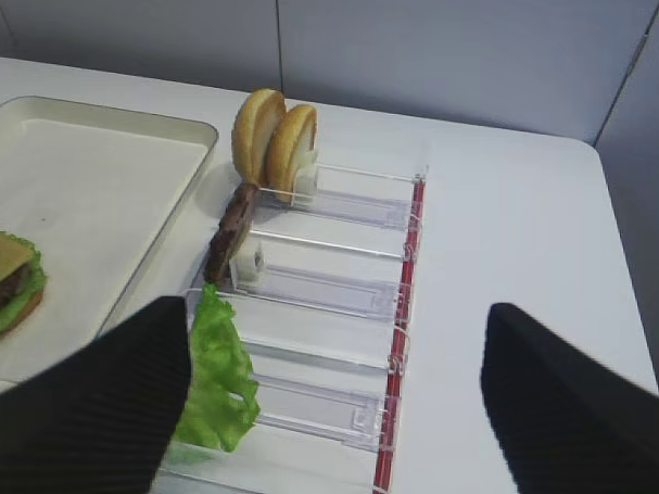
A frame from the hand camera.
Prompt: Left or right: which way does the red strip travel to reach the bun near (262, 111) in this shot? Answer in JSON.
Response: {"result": "left"}

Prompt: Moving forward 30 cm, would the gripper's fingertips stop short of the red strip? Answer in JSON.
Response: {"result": false}

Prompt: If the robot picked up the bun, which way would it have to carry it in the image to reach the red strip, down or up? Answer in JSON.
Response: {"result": "down"}

